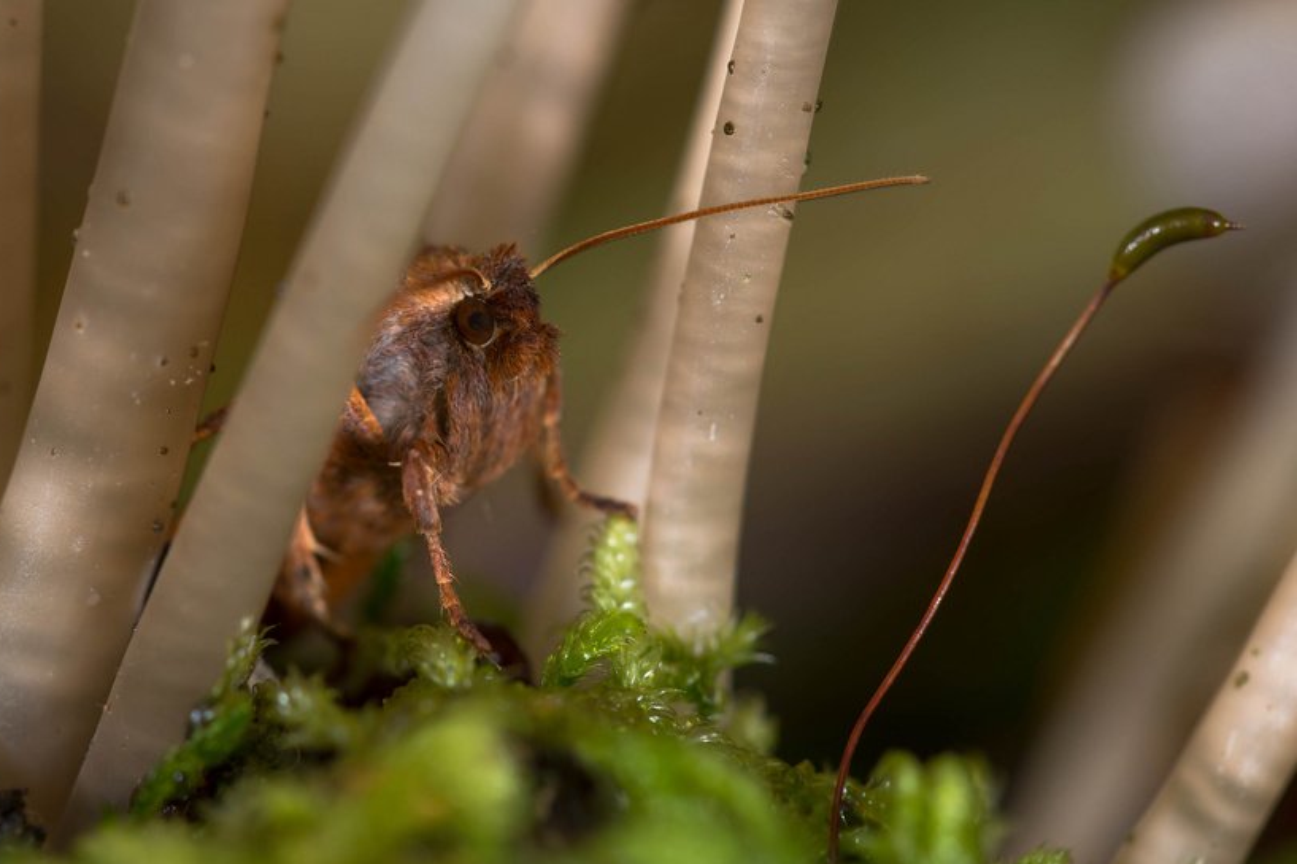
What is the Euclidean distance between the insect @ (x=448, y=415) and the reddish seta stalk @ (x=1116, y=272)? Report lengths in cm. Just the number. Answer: 1.8
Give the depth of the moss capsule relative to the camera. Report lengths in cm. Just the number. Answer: 4.7
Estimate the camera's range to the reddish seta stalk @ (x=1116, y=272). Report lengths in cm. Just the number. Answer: 4.7
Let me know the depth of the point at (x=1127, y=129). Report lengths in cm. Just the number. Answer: 7.3
